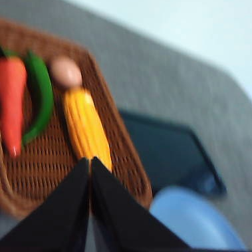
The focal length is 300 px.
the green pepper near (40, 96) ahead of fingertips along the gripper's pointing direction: 11.1 inches
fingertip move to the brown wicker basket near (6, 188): left 2.9 inches / down 3.9 inches / forward 4.4 inches
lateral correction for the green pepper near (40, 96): left
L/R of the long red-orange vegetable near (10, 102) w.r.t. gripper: left
